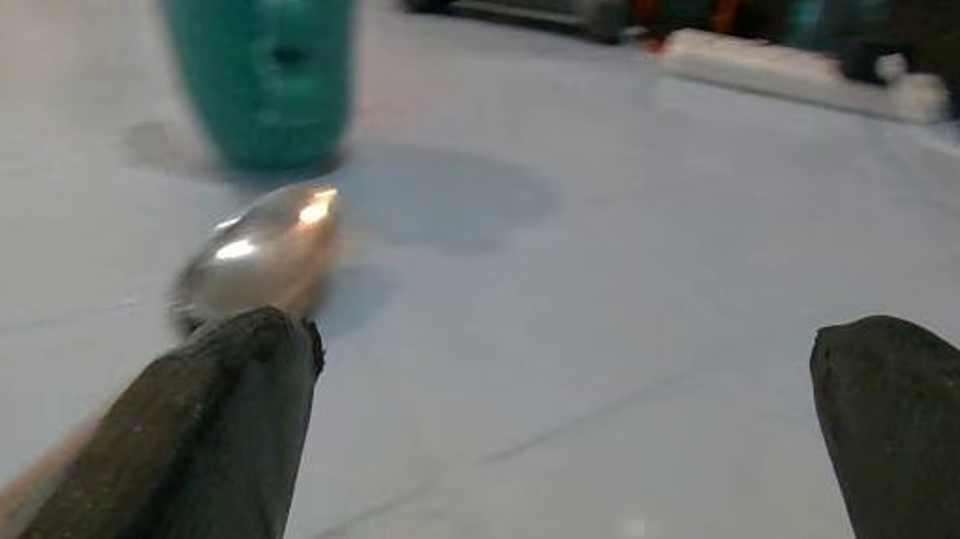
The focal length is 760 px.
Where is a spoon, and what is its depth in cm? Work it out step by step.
Pixel: (263, 248)
Edge pixels: (180, 271), (338, 245)
Apparent span = √((338 − 180)² + (271 − 245)²) = 160 px
True span ≈ 4.3 cm
Depth = focal length × true span ÷ apparent span = 760 × 4.3 ÷ 160 = 20.4 cm
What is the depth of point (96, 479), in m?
0.06
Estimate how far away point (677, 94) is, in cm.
49.6
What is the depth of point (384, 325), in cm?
21.5
